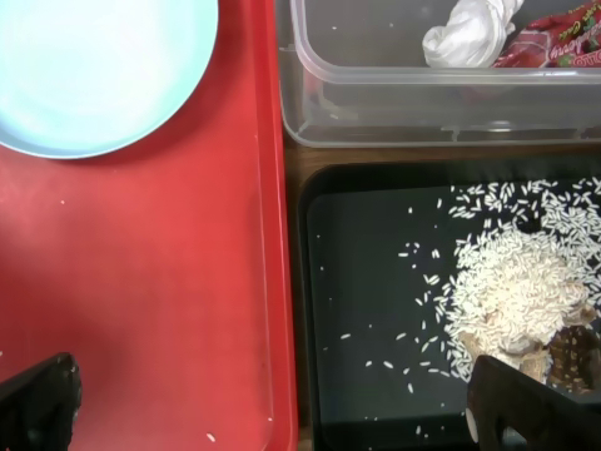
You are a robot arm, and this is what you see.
Right or left: which way to slide the gripper toward the black tray seen at [380, 312]?
right
How far forward must the end effector still travel before its fingertips draw level with the black tray seen at [380, 312]? (Unit: cm)
about 14.1 cm
